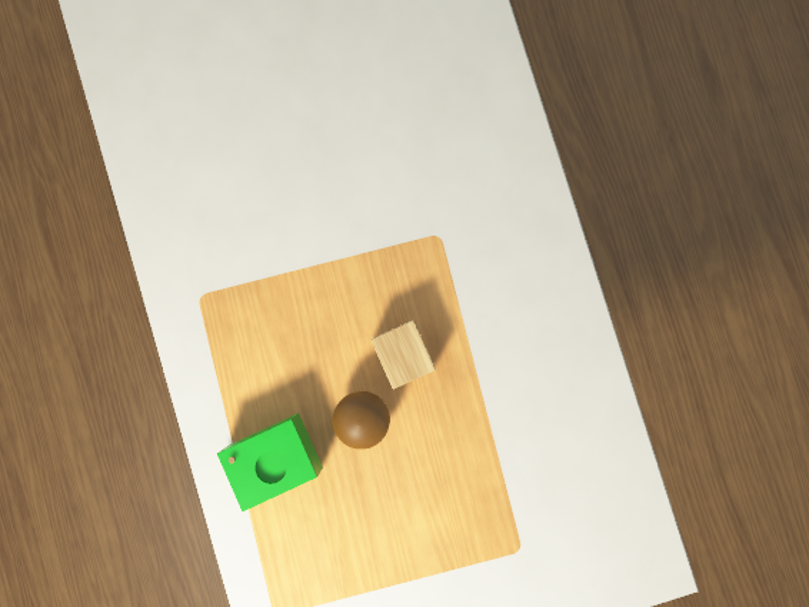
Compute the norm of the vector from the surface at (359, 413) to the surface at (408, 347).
93mm
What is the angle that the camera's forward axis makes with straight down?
1°
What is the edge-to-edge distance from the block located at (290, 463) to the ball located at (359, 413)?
36mm
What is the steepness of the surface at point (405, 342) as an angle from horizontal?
0°
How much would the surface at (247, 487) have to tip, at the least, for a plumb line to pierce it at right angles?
0°
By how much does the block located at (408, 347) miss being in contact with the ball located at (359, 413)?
19mm
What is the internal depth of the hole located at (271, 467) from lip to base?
9mm
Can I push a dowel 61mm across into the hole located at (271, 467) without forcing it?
no
